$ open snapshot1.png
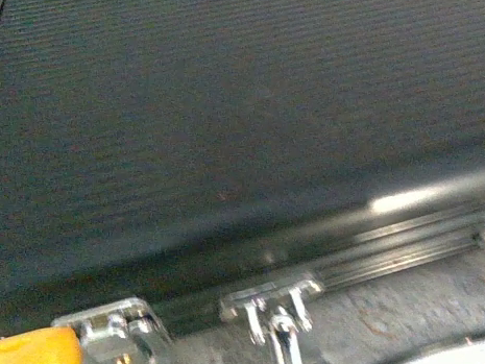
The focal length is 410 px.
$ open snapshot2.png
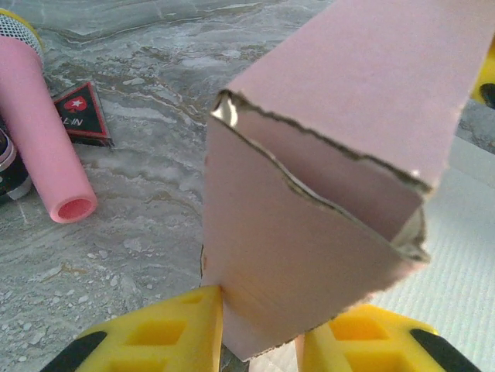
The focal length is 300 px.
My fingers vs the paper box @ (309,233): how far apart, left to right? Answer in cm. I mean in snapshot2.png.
0.8 centimeters to the right

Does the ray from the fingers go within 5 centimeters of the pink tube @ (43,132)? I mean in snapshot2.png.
no

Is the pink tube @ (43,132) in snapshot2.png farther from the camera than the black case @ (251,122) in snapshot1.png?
yes

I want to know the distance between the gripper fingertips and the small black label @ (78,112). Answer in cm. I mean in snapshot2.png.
18.7 centimeters

